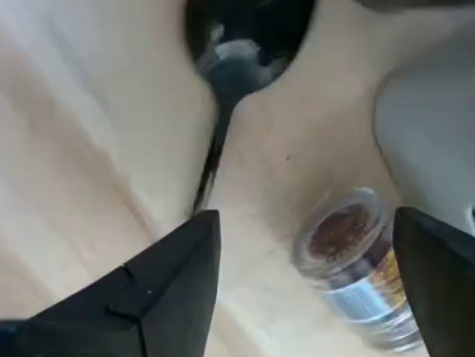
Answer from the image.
After rotating the photo 90 degrees clockwise, is the small spice jar near (x=344, y=254) lower or higher than the dark spoon near (x=246, y=21)?
lower
Is it wrong to say the small spice jar near (x=344, y=254) isn't to the right of the dark spoon near (x=246, y=21)?
yes
